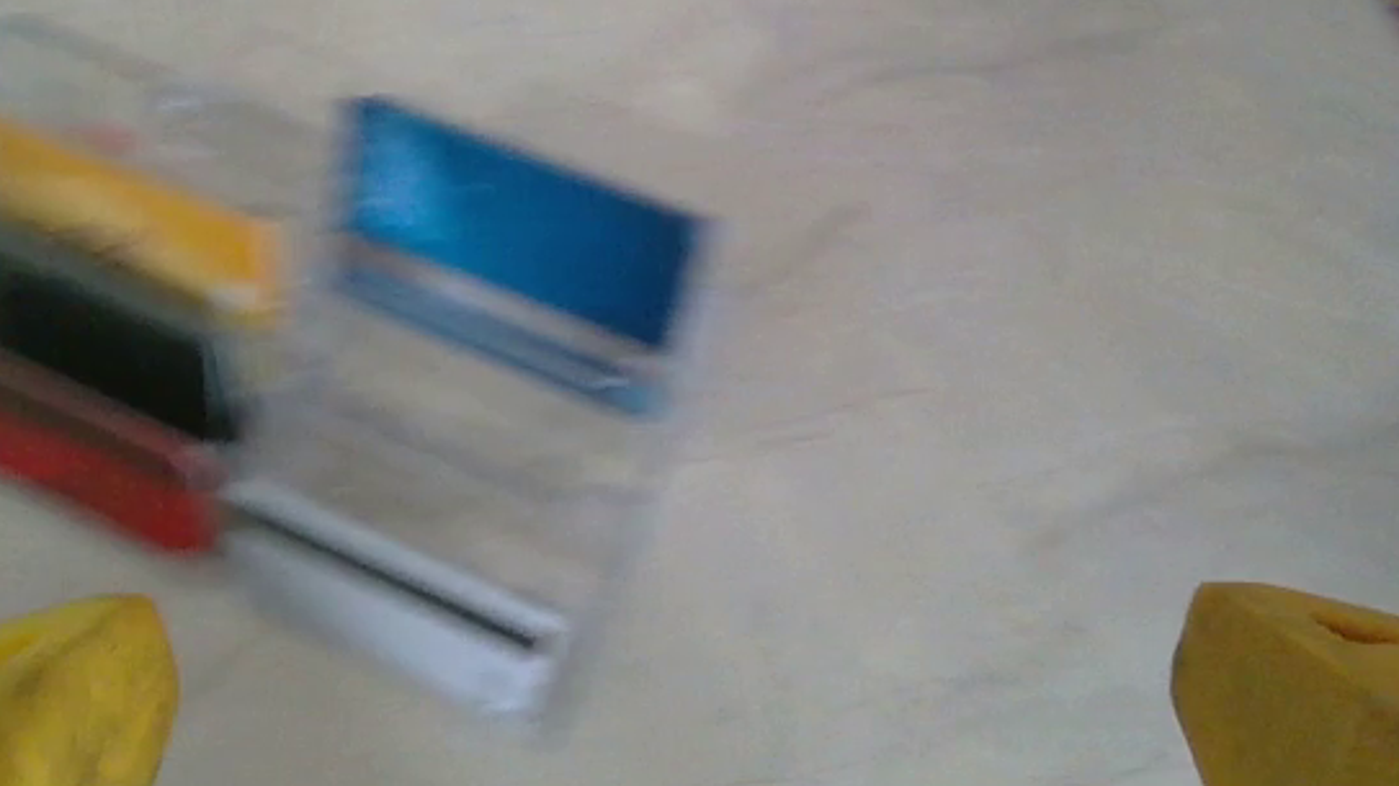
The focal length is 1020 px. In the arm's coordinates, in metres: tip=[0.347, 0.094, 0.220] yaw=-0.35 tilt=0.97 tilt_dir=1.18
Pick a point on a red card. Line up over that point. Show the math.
Red card: pixel (70, 441)
Where the gripper would land: (635, 771)
Offset right in the picture ≈ -0.149 m
Offset up in the picture ≈ 0.076 m
Picture right, in the arm's axes = (cos(yaw), sin(yaw)) = (cos(-0.35), sin(-0.35)) = (0.939, -0.343)
Picture up, in the arm's axes = (-sin(yaw), cos(yaw)) = (0.343, 0.939)
Move = offset right × picture right + offset up × picture up = -0.149 × (0.939, -0.343) + 0.076 × (0.343, 0.939) = (-0.114, 0.122) m
Goal = tip + move = (0.347, 0.094) + (-0.114, 0.122) = (0.233, 0.216) m
Length of the move = √((-0.114)² + 0.122²) = 0.167 m
Already lined up (within 0.02 m)? 0.167 ≥ 0.02, so no
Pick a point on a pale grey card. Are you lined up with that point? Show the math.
Pale grey card: pixel (398, 606)
Where the gripper would land: (635, 771)
Offset right in the picture ≈ -0.060 m
Offset up in the picture ≈ 0.035 m
Picture right, in the arm's axes = (cos(yaw), sin(yaw)) = (cos(-0.35), sin(-0.35)) = (0.939, -0.343)
Picture up, in the arm's axes = (-sin(yaw), cos(yaw)) = (0.343, 0.939)
Move = offset right × picture right + offset up × picture up = -0.060 × (0.939, -0.343) + 0.035 × (0.343, 0.939) = (-0.044, 0.053) m
Goal = tip + move = (0.347, 0.094) + (-0.044, 0.053) = (0.303, 0.147) m
Length of the move = √((-0.044)² + 0.053²) = 0.069 m
Lined up (within 0.02 m)? 0.069 ≥ 0.02, so no
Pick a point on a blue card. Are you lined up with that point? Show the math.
Blue card: pixel (519, 251)
Where the gripper would land: (635, 771)
Offset right in the picture ≈ -0.028 m
Offset up in the picture ≈ 0.103 m
Picture right, in the arm's axes = (cos(yaw), sin(yaw)) = (cos(-0.35), sin(-0.35)) = (0.939, -0.343)
Picture up, in the arm's axes = (-sin(yaw), cos(yaw)) = (0.343, 0.939)
Move = offset right × picture right + offset up × picture up = -0.028 × (0.939, -0.343) + 0.103 × (0.343, 0.939) = (0.009, 0.106) m
Goal = tip + move = (0.347, 0.094) + (0.009, 0.106) = (0.356, 0.200) m
Length of the move = √(0.009² + 0.106²) = 0.106 m
Lined up (within 0.02 m)? 0.106 ≥ 0.02, so no
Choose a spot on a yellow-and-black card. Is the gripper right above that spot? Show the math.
Yellow-and-black card: pixel (104, 271)
Where the gripper would land: (635, 771)
Offset right in the picture ≈ -0.133 m
Offset up in the picture ≈ 0.109 m
Picture right, in the arm's axes = (cos(yaw), sin(yaw)) = (cos(-0.35), sin(-0.35)) = (0.939, -0.343)
Picture up, in the arm's axes = (-sin(yaw), cos(yaw)) = (0.343, 0.939)
Move = offset right × picture right + offset up × picture up = -0.133 × (0.939, -0.343) + 0.109 × (0.343, 0.939) = (-0.087, 0.148) m
Goal = tip + move = (0.347, 0.094) + (-0.087, 0.148) = (0.260, 0.242) m
Length of the move = √((-0.087)² + 0.148²) = 0.172 m
Lined up (within 0.02 m)? 0.172 ≥ 0.02, so no
